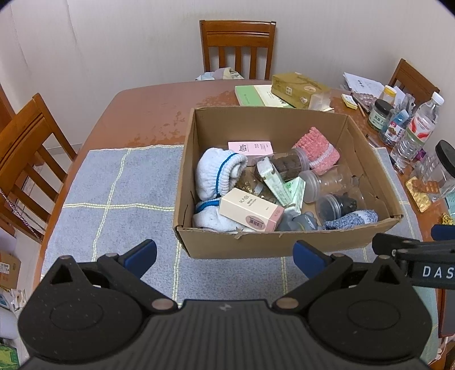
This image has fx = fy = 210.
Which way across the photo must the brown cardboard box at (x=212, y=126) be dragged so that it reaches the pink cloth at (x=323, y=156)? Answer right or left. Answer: Right.
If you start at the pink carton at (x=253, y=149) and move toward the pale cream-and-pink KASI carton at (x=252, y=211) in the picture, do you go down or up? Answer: Down.
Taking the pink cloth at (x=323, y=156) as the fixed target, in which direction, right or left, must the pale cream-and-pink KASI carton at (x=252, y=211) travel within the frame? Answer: Right.
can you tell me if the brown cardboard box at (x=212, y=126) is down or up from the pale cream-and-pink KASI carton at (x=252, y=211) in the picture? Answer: Up.
